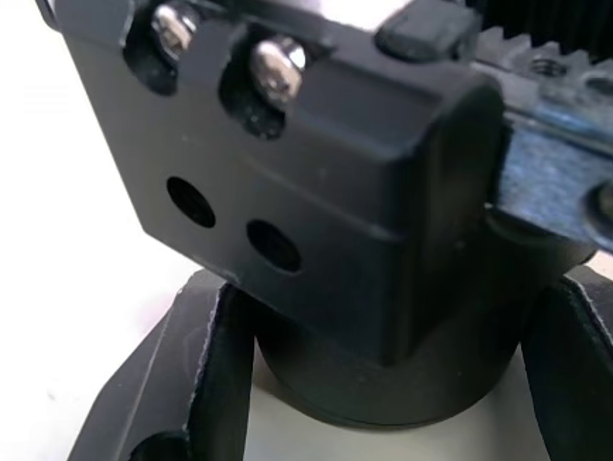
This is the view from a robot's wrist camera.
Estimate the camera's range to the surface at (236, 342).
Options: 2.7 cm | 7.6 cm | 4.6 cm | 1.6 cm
7.6 cm
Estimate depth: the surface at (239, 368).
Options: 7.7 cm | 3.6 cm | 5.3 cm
7.7 cm
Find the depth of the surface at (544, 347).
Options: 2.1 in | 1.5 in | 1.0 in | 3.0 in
3.0 in
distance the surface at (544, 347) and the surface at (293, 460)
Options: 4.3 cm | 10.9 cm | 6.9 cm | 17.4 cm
4.3 cm
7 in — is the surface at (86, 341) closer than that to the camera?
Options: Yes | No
Yes
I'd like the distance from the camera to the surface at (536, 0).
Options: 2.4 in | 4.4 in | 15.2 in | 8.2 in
2.4 in
